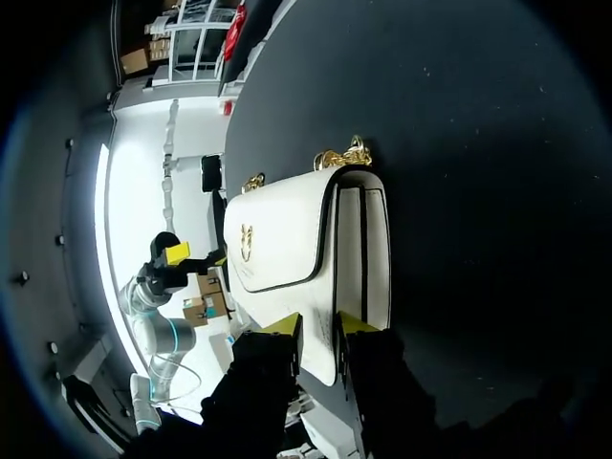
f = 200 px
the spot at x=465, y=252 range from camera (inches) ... 3.3
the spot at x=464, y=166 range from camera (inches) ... 3.0
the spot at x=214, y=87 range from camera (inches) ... 97.1
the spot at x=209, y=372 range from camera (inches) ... 89.0
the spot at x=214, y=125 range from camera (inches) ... 104.2
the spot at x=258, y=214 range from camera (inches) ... 6.3
